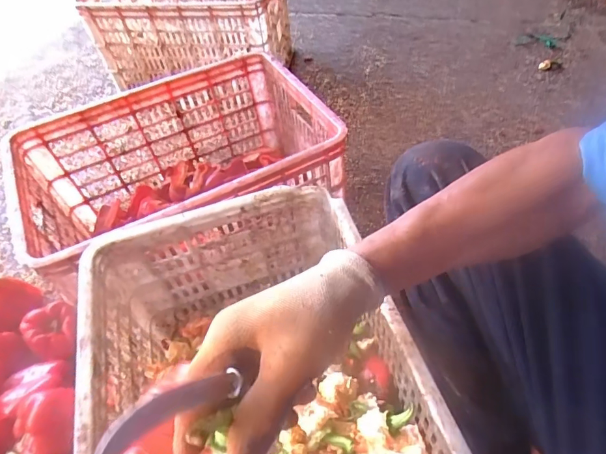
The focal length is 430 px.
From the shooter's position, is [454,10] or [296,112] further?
[454,10]

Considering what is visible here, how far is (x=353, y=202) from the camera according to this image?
93.2cm

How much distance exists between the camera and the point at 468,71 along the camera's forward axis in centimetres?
108.0

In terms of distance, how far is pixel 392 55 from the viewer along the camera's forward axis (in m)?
1.077

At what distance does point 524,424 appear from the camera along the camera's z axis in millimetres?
473

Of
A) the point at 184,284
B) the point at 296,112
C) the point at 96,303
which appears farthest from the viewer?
the point at 296,112

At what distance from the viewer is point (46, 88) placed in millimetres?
1249

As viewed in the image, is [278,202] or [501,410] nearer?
[501,410]

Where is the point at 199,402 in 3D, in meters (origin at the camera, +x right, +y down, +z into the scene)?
(-0.056, 0.096, 0.237)

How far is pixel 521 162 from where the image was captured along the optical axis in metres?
0.330

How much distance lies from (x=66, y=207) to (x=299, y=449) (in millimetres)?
651

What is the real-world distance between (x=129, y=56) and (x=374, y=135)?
0.624 m

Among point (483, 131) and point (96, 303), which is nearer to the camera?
point (96, 303)

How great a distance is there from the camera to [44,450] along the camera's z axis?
62.5 centimetres

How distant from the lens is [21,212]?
64.2 centimetres

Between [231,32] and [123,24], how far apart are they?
0.251m

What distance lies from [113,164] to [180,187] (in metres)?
0.138

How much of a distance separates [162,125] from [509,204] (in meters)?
0.704

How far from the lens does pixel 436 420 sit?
0.408 m

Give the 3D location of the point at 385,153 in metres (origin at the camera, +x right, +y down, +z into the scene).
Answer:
(0.201, -0.178, 1.014)

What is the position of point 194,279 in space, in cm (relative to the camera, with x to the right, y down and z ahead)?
(-17.3, 8.5, 70.4)

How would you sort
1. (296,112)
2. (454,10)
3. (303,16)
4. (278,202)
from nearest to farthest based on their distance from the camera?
(278,202)
(296,112)
(454,10)
(303,16)

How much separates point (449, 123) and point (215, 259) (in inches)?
27.31
